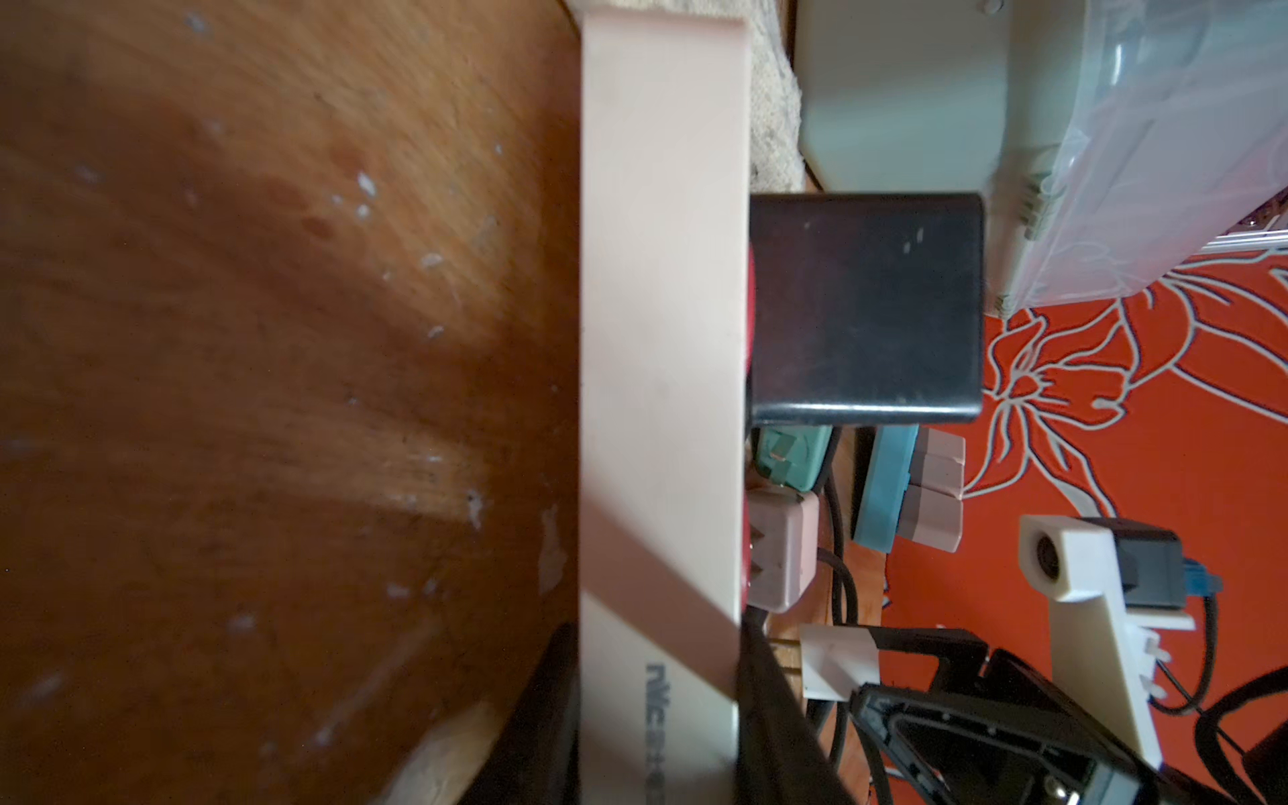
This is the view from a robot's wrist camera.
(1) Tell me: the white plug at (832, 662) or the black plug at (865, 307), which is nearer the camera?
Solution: black plug
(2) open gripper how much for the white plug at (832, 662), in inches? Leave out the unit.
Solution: 1.5
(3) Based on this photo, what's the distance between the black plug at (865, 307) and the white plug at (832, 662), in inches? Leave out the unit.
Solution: 7.6
